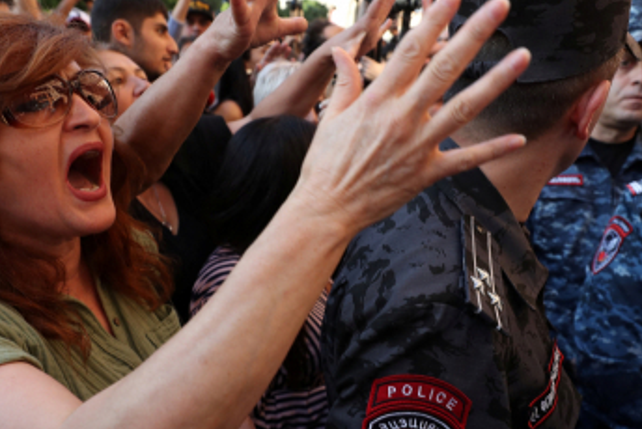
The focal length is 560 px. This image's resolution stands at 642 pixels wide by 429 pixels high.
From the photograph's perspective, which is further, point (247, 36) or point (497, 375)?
point (247, 36)

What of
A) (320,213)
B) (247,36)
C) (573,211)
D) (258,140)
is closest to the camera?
(320,213)

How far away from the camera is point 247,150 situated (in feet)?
7.60

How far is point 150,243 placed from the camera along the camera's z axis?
190 centimetres

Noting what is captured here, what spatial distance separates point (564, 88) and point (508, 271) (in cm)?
49

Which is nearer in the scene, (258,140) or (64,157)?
(64,157)

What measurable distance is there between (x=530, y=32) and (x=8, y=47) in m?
1.27

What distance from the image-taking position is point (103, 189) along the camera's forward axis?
147 cm

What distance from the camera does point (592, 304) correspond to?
2.12 metres

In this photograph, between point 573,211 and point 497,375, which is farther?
point 573,211

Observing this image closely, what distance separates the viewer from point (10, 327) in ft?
3.66

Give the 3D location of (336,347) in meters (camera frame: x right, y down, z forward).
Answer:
(0.04, 0.33, 1.37)

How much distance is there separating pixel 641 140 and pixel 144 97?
288 centimetres

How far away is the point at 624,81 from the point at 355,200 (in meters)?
2.99

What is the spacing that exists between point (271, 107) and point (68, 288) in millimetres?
1618

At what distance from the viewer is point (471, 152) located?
0.96 m

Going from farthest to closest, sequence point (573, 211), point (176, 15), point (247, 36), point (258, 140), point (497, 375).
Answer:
1. point (176, 15)
2. point (573, 211)
3. point (258, 140)
4. point (247, 36)
5. point (497, 375)

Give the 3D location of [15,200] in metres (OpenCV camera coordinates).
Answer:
(-0.74, -0.03, 1.34)

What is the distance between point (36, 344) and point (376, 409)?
0.72m

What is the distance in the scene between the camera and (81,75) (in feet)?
4.96

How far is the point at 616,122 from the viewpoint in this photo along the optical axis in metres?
3.29

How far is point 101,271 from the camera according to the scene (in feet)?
5.42

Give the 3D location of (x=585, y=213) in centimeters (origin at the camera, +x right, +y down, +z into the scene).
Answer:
(142, 0, 305)
